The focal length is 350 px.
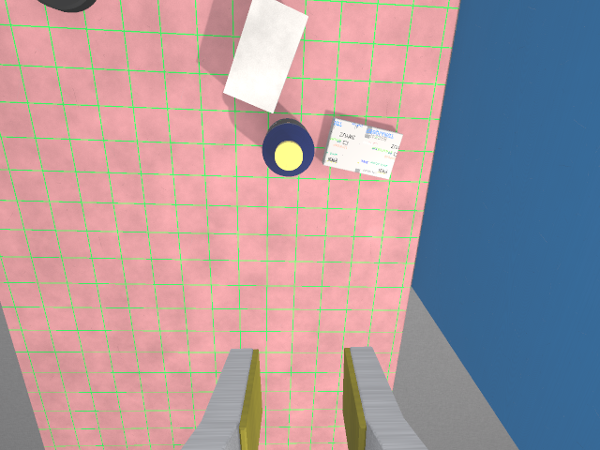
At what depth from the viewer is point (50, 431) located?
25.87 inches

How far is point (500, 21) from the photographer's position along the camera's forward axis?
33.38 inches

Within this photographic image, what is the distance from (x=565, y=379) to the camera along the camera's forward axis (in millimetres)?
632

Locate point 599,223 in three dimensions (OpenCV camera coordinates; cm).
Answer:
(48.6, -0.2, 57.2)

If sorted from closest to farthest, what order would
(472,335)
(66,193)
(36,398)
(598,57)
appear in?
(66,193)
(598,57)
(36,398)
(472,335)

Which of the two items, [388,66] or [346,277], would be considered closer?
[388,66]

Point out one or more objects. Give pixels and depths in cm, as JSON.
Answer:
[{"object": "block", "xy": [265, 53], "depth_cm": 38.1}, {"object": "box", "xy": [361, 148], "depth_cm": 47.4}, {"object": "bottle", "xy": [288, 147], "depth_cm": 36.8}]

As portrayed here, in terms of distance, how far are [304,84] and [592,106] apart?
500mm

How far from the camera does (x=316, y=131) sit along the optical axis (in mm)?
486

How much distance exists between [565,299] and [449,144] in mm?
595

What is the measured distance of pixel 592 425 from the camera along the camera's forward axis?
0.576 meters

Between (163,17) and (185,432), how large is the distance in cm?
69.6

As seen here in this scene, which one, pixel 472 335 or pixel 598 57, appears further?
pixel 472 335

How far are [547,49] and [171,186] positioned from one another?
75.6 cm

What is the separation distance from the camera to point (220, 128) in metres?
0.479

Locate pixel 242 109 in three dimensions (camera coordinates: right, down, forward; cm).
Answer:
(-7.7, -15.5, 47.1)

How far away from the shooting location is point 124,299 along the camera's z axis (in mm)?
565

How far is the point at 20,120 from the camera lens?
464 millimetres
